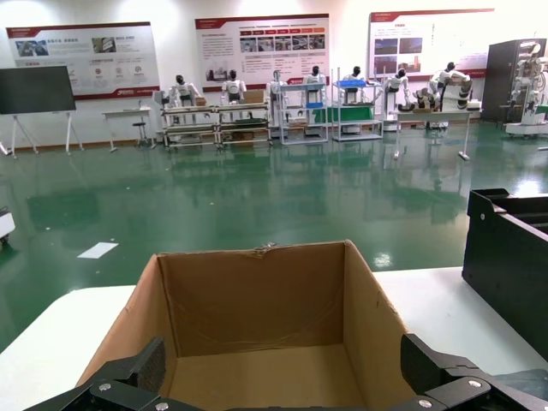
- Where in the image can you see any box?
- [258, 309]
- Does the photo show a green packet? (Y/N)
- N
- Now find how far the spot at pixel [458, 228] is from the spot at pixel [439, 230]. Report lengths in metres.
- roughly 0.16 m
- Estimate depth: the spot at pixel [285, 247]. Report lengths in metres.
- roughly 0.41 m
